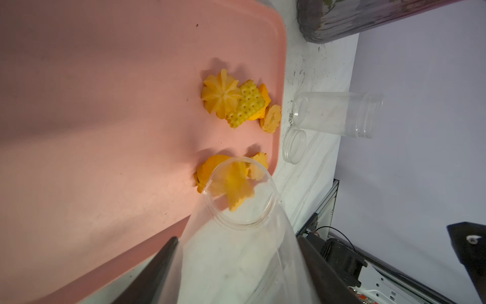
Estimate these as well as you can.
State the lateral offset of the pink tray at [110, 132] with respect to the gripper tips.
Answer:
Approximately 9.6 centimetres to the left.
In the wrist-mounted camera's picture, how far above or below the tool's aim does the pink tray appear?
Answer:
4.1 centimetres up in the wrist view.
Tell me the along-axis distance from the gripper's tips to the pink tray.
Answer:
The pink tray: 5.7 centimetres.
